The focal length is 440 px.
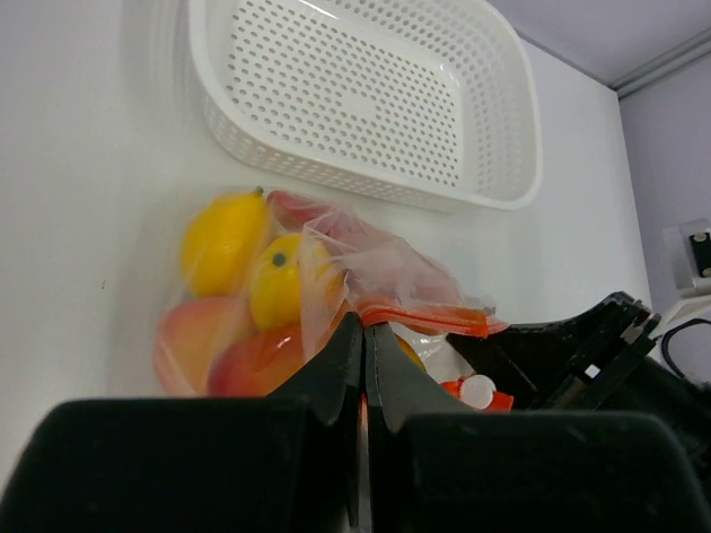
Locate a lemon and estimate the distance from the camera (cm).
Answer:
(220, 238), 29.1 cm

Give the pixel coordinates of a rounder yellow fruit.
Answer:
(282, 284)

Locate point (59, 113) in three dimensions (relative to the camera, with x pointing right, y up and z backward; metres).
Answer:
(-0.212, 0.109, -0.315)

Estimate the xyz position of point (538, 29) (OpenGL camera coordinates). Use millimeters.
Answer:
(272, 351, -645)

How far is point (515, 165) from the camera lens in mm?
471

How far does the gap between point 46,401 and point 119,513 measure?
1.027 ft

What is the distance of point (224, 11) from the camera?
0.393m

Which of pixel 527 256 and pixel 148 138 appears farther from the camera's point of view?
pixel 527 256

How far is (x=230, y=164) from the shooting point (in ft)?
1.222

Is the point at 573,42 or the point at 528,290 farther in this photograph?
the point at 573,42

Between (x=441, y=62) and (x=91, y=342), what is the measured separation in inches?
18.34

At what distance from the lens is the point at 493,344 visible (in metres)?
0.305

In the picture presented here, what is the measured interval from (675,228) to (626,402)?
10.1cm

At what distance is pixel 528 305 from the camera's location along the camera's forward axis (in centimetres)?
52.8

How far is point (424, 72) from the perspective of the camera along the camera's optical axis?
514 millimetres

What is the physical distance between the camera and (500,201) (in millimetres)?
412

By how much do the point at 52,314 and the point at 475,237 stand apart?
406 millimetres

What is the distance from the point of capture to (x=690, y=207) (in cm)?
67.9

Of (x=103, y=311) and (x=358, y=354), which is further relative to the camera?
(x=103, y=311)
